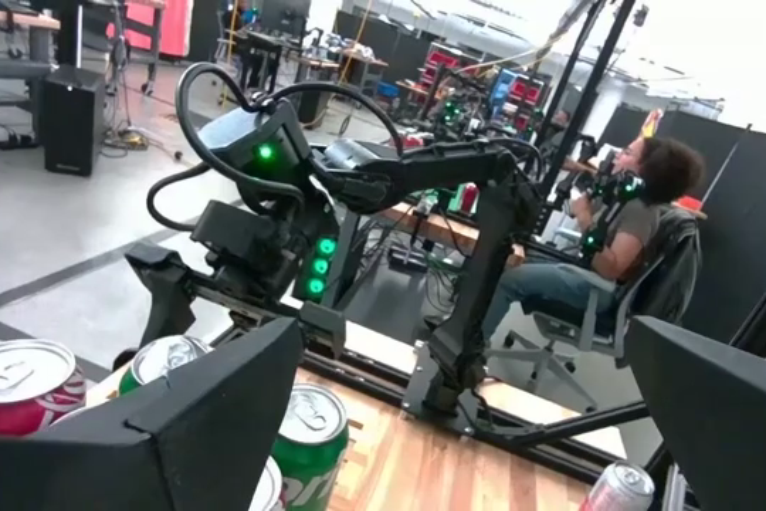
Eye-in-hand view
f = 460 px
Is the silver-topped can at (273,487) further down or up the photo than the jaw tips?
In the photo, the silver-topped can at (273,487) appears further down.

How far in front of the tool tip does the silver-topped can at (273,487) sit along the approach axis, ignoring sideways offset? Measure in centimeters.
Roughly 9.4 cm.

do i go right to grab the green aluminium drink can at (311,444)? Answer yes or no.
No.

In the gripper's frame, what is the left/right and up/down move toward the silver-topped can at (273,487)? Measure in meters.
The sideways and vertical offset from the gripper's axis to the silver-topped can at (273,487) is 0.093 m to the left and 0.146 m down.

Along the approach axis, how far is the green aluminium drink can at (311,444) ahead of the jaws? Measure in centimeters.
Estimated 13.3 cm.

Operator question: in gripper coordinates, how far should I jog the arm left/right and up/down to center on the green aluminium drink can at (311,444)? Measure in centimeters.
Move 8.2 cm to the left and 15.2 cm down.

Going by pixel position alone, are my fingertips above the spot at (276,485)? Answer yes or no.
Yes.

